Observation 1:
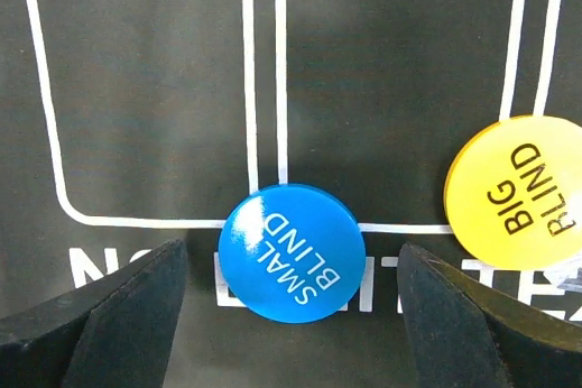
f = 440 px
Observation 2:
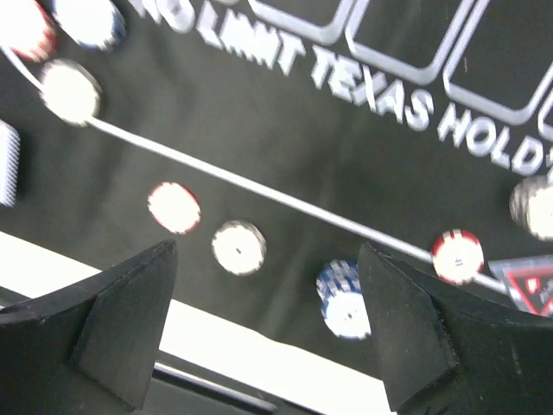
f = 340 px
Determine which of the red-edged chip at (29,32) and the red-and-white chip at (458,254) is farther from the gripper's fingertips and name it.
The red-edged chip.

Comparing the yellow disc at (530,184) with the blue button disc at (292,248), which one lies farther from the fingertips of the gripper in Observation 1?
The yellow disc.

